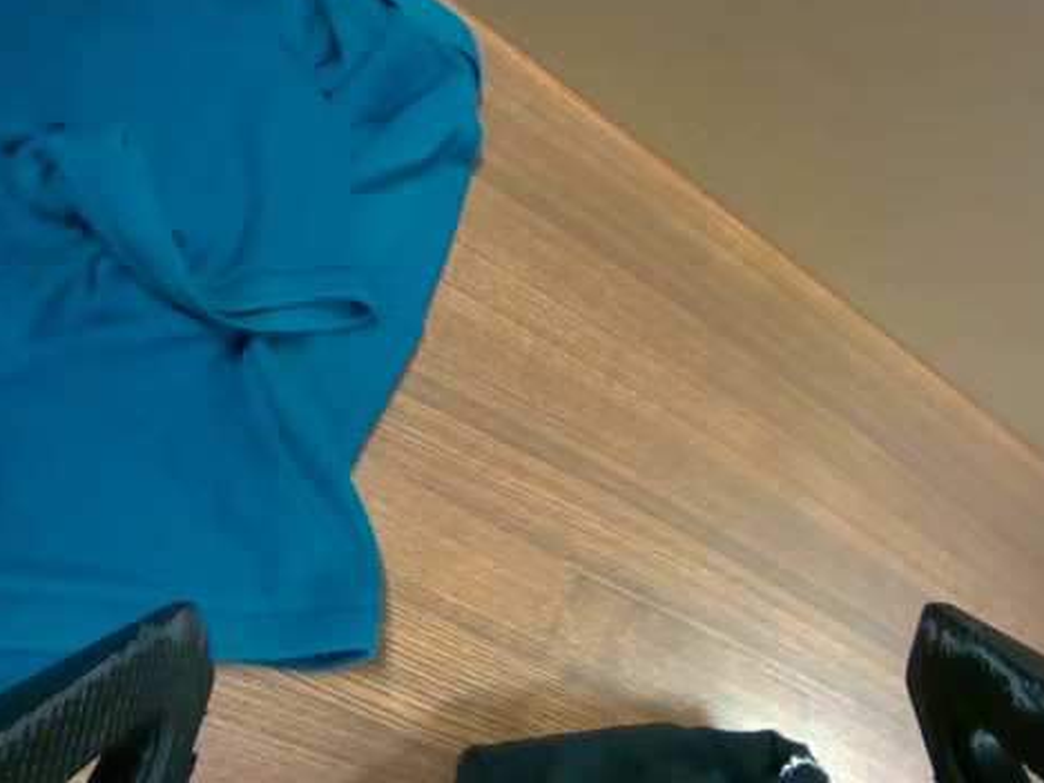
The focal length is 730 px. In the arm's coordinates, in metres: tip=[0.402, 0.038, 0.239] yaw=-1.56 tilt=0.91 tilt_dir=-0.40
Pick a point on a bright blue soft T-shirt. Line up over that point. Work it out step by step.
Bright blue soft T-shirt: pixel (166, 157)
Spot straight below the gripper: (295, 643)
Gap right in the picture ≈ -0.082 m
Gap up in the picture ≈ 0.200 m
Picture right, in the arm's axes = (cos(yaw), sin(yaw)) = (cos(-1.56), sin(-1.56)) = (0.011, -1.000)
Picture up, in the arm's axes = (-sin(yaw), cos(yaw)) = (1.000, 0.011)
Move = gap right · picture right + gap up · picture up = -0.082 · (0.011, -1.000) + 0.200 · (1.000, 0.011) = (0.199, 0.084) m
Target = tip + move = (0.402, 0.038) + (0.199, 0.084) = (0.601, 0.122) m
Distance to move = √(0.199² + 0.084²) = 0.216 m
Lined up already (within 0.02 m)? 0.216 ≥ 0.02, so no
